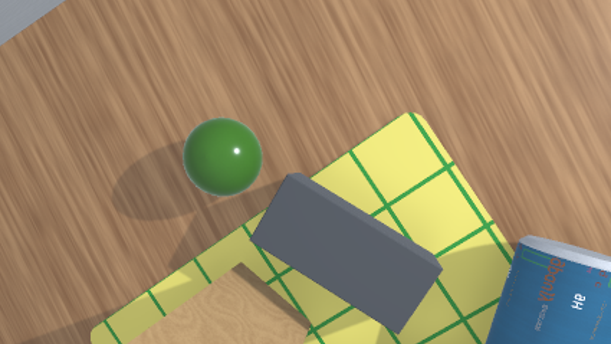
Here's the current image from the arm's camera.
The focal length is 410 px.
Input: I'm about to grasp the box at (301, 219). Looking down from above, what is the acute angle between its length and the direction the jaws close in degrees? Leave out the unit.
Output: 31
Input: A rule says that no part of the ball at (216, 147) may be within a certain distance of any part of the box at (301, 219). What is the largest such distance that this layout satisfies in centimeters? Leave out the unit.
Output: 2
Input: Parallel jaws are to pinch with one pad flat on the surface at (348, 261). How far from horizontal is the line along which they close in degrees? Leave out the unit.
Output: 90
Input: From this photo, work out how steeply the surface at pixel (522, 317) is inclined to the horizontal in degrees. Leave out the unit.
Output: 54
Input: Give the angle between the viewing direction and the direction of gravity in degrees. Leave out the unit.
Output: 10
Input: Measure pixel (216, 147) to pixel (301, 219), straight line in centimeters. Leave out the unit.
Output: 7
